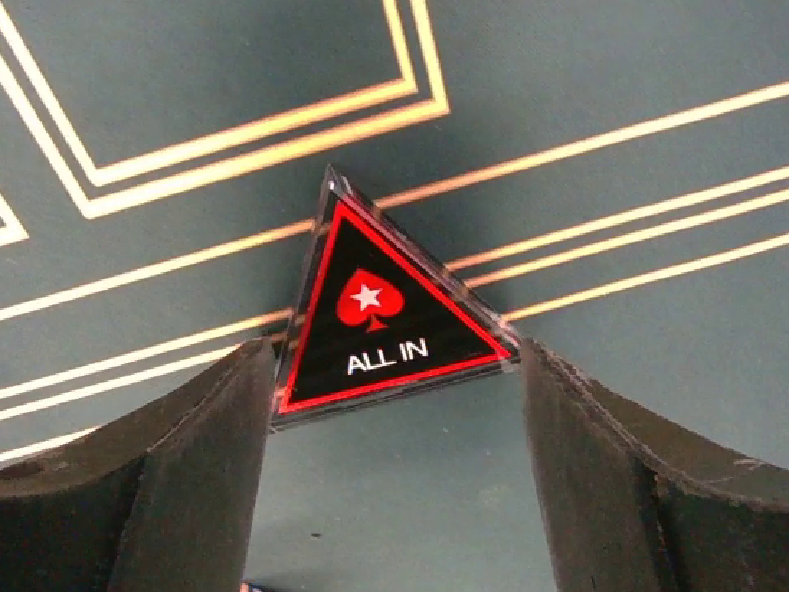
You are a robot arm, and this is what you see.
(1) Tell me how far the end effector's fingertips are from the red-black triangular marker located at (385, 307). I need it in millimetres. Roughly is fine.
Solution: 20
